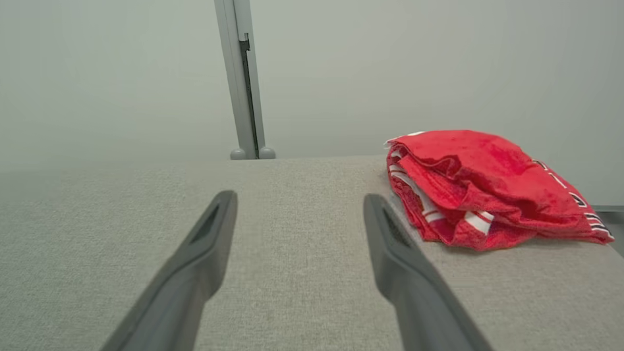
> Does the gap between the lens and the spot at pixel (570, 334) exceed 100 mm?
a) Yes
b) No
a
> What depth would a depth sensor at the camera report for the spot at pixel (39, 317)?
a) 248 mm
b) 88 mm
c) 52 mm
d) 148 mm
a
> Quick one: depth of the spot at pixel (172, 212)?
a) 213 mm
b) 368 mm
b
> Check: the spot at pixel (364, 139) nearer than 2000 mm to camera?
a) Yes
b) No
a
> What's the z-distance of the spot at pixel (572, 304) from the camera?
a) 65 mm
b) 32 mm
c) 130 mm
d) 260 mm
d
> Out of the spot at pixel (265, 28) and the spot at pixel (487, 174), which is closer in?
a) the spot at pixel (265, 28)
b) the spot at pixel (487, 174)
b
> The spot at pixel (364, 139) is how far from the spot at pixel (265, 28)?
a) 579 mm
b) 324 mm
b
